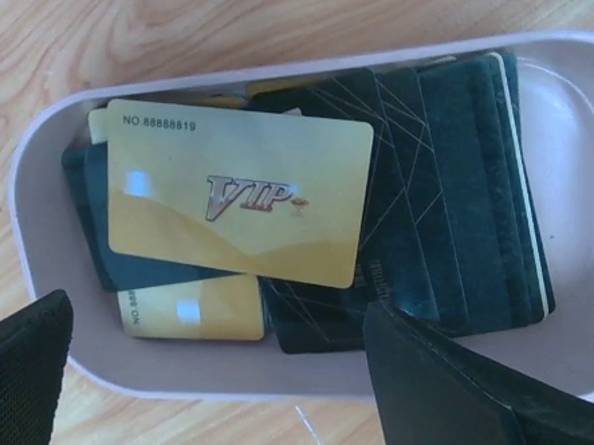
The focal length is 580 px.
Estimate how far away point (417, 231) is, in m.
0.179
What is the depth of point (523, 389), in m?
0.086
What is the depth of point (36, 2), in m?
0.208
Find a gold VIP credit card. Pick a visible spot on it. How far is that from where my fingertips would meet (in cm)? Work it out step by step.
Where the fingertips would meet: at (217, 303), depth ≈ 14.9 cm
Gold VIP credit card: at (236, 184), depth ≈ 18.7 cm
Ahead = object depth − fingertip depth = 18.7 − 14.9 = 3.8 cm
Right of the fingertips ≈ 0.6 cm
Down from the fingertips ≈ -3.4 cm
Distance = √(ahead² + right² + down²) = √(3.8² + 0.6² + (-3.4)²) = 5.1 cm
